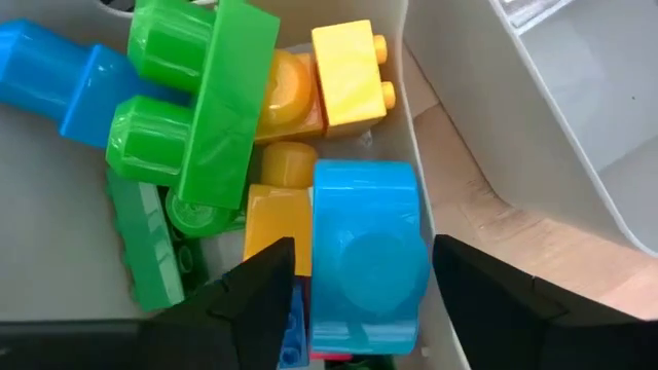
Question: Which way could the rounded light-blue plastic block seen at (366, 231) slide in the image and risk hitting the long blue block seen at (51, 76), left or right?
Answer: left

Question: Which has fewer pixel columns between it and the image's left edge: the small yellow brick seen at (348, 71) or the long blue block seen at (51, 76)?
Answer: the long blue block

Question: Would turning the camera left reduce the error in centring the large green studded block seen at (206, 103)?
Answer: yes

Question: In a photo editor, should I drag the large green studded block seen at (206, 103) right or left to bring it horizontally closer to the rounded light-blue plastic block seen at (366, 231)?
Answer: right

